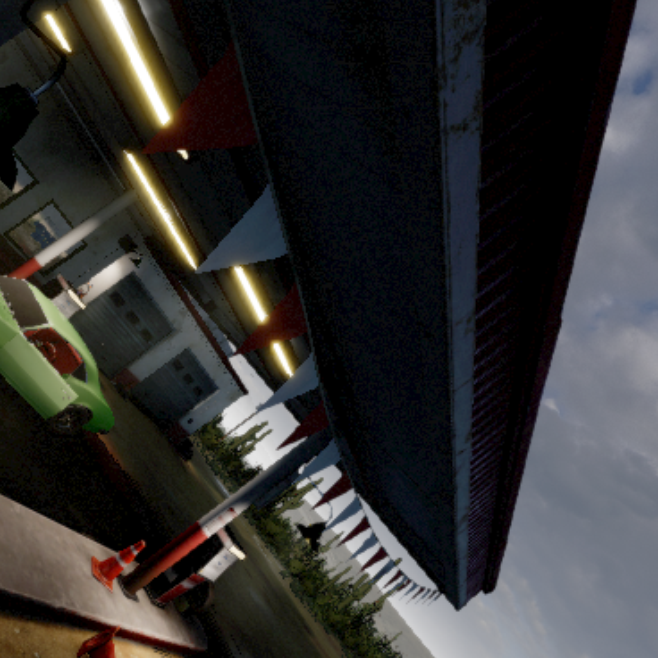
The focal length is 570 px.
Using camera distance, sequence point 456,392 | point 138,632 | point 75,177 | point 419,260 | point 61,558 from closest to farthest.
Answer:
point 419,260 < point 456,392 < point 61,558 < point 138,632 < point 75,177

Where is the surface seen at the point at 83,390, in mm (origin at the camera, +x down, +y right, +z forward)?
(1147, -4537, 10061)

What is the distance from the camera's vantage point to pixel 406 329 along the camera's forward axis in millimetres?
4458

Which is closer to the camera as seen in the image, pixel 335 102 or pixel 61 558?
pixel 335 102

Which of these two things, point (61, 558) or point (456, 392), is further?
point (61, 558)

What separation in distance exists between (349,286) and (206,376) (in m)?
20.6

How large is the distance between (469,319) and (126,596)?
6.49 m

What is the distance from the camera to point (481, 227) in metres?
2.73

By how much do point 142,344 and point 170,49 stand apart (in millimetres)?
17458

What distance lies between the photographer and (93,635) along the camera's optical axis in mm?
6041

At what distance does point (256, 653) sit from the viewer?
40.9 ft

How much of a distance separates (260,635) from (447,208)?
584 inches

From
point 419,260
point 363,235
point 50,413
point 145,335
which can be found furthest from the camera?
point 145,335

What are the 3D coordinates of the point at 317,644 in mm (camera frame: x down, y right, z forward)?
(15023, -533, 25521)

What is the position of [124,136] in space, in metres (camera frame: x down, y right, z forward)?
(-3.32, -3.64, 10.28)

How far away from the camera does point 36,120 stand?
13.9 m

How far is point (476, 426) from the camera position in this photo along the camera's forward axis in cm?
435

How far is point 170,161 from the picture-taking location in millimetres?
8142

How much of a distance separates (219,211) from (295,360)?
9.80 feet

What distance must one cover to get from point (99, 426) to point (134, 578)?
4.28 metres

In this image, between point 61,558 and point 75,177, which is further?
point 75,177

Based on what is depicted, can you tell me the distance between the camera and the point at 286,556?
1690 inches

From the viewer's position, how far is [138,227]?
55.6 ft
